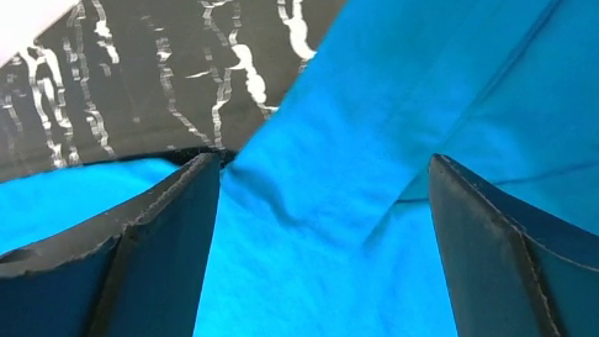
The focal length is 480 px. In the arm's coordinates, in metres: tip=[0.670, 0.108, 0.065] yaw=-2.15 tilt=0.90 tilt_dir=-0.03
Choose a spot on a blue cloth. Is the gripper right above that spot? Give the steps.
Blue cloth: at (493, 43)
Spot straight below the gripper: (384, 139)
Gap right in the image: about 0.040 m
Gap up in the image: about 0.036 m
Image right, in the arm's axes = (cos(yaw), sin(yaw)) = (cos(-2.15), sin(-2.15)) = (-0.547, -0.837)
Image up, in the arm's axes = (-sin(yaw), cos(yaw)) = (0.837, -0.547)
Move = gap right * image right + gap up * image up = 0.040 * (-0.547, -0.837) + 0.036 * (0.837, -0.547) = (0.008, -0.053) m
Target = tip + move = (0.670, 0.108) + (0.008, -0.053) = (0.678, 0.055) m
Length of the move = sqrt(0.008^2 + (-0.053)^2) = 0.054 m
Lined up (within 0.02 m)? 0.054 >= 0.02, so no
